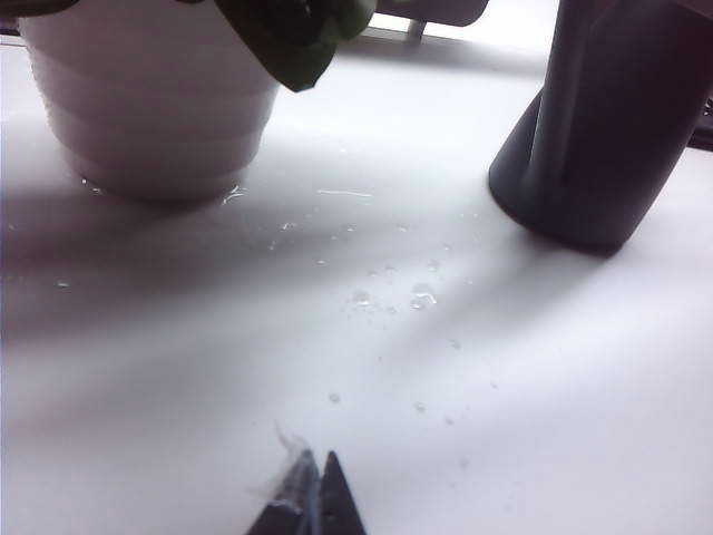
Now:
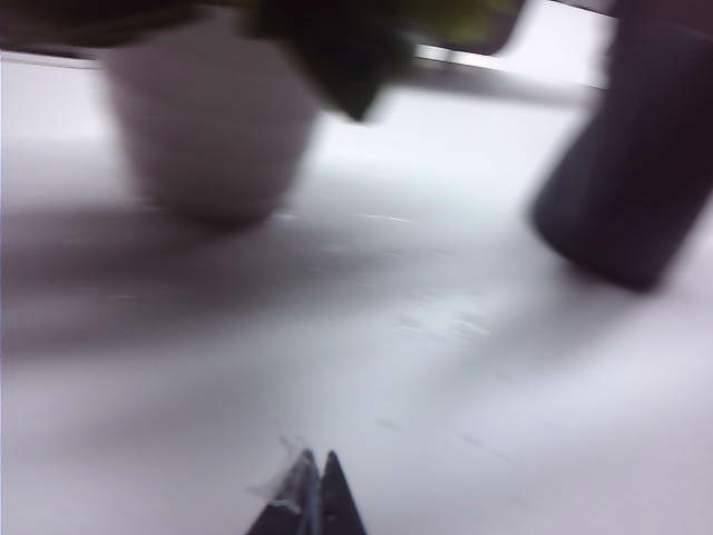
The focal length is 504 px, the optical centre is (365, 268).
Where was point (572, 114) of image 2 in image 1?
[537, 83]
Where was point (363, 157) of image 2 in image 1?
[322, 132]
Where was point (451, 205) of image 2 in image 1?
[412, 178]
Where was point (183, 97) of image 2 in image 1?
[114, 71]
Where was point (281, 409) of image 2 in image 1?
[231, 390]
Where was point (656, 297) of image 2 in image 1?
[618, 261]
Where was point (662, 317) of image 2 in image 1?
[620, 282]
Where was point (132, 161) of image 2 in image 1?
[70, 140]
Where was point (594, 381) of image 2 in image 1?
[550, 348]
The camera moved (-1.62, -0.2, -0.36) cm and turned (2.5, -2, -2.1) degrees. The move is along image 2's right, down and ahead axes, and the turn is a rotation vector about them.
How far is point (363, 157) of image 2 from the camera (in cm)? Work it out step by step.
In image 1: (322, 132)
Lens distortion: small
Corrected for the turn = (322, 132) rotated by (-2.5, 2, 2.1) degrees = (345, 154)
Shift in x = 345 − 363 = -18 px
Pixels from centre = 345 − 365 = -20 px
Depth = (focal length × move right − pixels from centre × move ahead) ÷ shift = (504 × (-1.62) − (-20) × (-0.36)) ÷ (-18) = (-816.48 − 7.2) ÷ (-18) = -823.68 ÷ (-18) = 45.8 cm
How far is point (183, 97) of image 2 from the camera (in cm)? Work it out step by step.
In image 1: (114, 71)
Lens distortion: small
Corrected for the turn = (114, 71) rotated by (-2.5, 2, 2.1) degrees = (146, 90)
Shift in x = 146 − 183 = -37 px
Pixels from centre = 146 − 365 = -219 px
Depth = (focal length × move right − pixels from centre × move ahead) ÷ shift = (504 × (-1.62) − (-219) × (-0.36)) ÷ (-37) = (-816.48 − 78.84) ÷ (-37) = -895.32 ÷ (-37) = 24.2 cm
